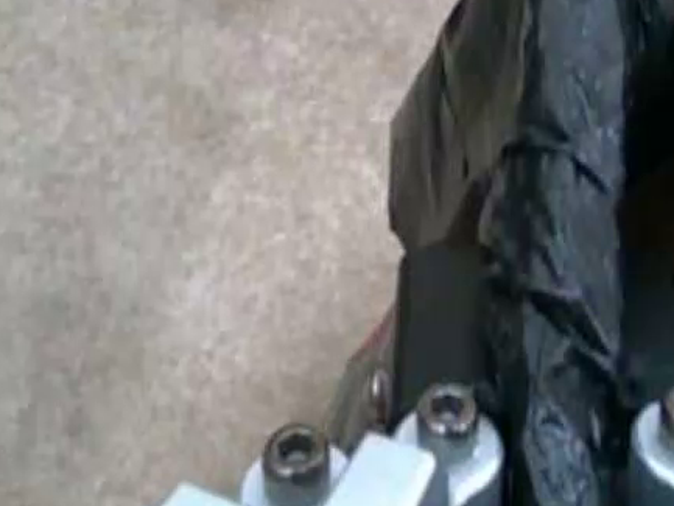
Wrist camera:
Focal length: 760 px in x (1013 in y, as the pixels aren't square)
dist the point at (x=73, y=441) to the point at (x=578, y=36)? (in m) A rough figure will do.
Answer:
Roughly 0.31 metres in a straight line.
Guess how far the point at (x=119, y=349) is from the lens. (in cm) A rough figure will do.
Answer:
Looks like 39 centimetres.
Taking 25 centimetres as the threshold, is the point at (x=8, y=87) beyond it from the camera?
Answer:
Yes.
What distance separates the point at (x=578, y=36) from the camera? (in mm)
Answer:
103 millimetres or so.
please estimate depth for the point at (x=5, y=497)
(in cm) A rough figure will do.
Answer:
Close to 34 centimetres.
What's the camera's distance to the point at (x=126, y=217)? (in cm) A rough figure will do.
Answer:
Around 42 centimetres.
